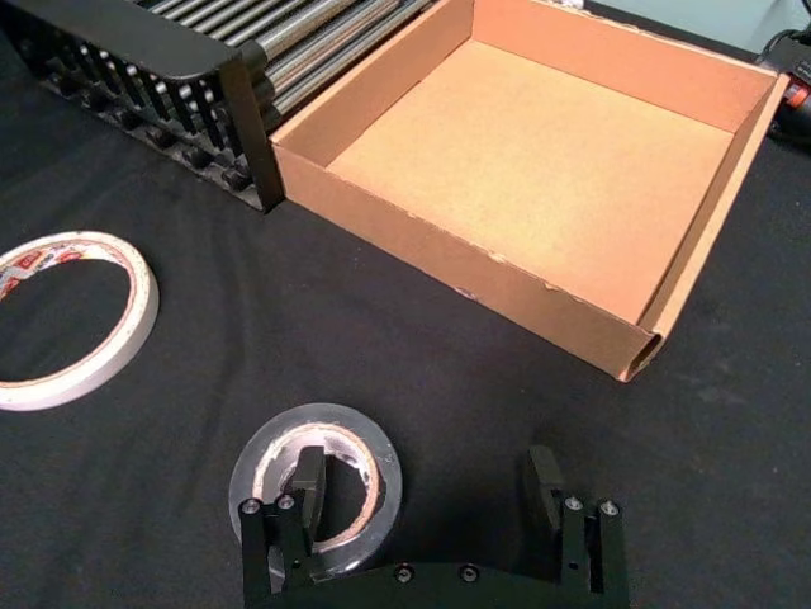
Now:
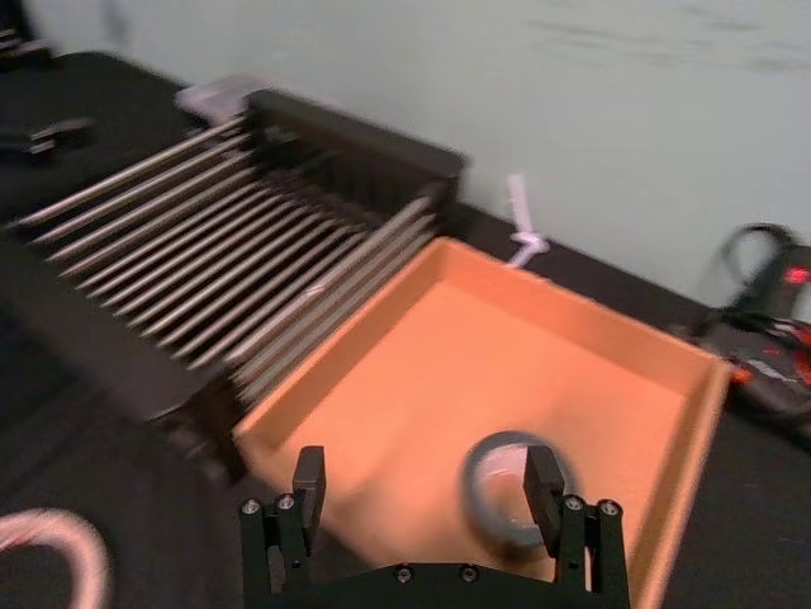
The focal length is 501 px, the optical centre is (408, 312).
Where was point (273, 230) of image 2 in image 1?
out of view
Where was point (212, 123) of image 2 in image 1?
out of view
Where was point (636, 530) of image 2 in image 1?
[680, 240]
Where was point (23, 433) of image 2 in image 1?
[52, 176]
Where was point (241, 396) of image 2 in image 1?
[275, 100]
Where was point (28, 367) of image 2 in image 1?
[44, 122]
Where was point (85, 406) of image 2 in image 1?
[110, 153]
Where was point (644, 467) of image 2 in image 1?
[689, 191]
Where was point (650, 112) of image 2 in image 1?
out of view
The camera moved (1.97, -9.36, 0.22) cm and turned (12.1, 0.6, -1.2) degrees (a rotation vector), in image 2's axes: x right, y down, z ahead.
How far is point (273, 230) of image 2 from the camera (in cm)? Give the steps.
Same point in image 1: out of view, so can't triangulate
Depth by eye ≈ 41.4 cm
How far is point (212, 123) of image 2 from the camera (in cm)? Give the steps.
Same point in image 1: out of view, so can't triangulate
Depth by eye ≈ 50.3 cm
